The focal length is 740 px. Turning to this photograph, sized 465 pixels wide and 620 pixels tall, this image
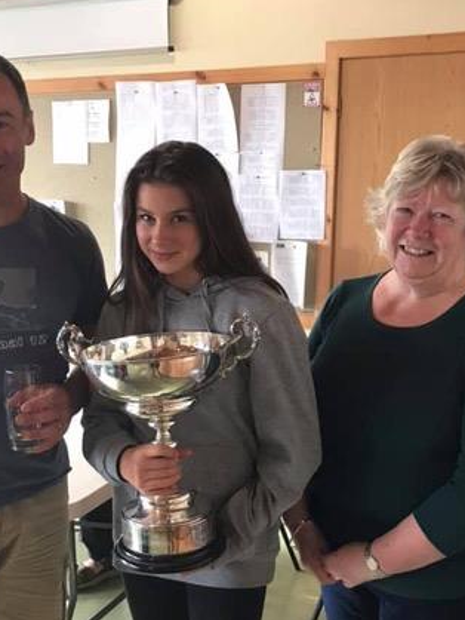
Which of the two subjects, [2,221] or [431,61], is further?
[431,61]

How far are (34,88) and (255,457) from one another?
306 cm

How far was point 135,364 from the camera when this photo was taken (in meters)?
1.16

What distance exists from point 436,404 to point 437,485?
0.15m

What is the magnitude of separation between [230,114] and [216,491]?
2.49 metres

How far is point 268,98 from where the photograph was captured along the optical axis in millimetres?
3369

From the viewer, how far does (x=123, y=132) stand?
12.1ft

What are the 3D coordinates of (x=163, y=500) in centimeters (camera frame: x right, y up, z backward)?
(-11, -31, -120)

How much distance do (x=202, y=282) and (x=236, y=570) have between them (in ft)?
1.63

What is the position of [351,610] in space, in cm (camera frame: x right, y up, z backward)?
(23, -59, -144)

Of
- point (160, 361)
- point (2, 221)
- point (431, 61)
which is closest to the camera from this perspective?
point (160, 361)

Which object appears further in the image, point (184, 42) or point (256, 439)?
point (184, 42)

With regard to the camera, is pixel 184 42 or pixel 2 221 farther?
pixel 184 42

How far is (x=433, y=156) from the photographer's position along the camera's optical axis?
4.22 ft

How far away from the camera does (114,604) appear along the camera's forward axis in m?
2.51

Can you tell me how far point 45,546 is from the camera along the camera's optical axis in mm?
1508

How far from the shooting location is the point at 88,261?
1.54m

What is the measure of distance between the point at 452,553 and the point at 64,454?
0.80 metres

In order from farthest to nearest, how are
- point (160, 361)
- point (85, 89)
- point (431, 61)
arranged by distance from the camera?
point (85, 89), point (431, 61), point (160, 361)

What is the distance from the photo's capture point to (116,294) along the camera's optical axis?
4.54 feet

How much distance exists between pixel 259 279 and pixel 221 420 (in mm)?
252

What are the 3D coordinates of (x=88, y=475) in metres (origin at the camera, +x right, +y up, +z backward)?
(-0.39, -0.45, -1.99)

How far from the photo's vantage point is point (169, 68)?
3.53 m
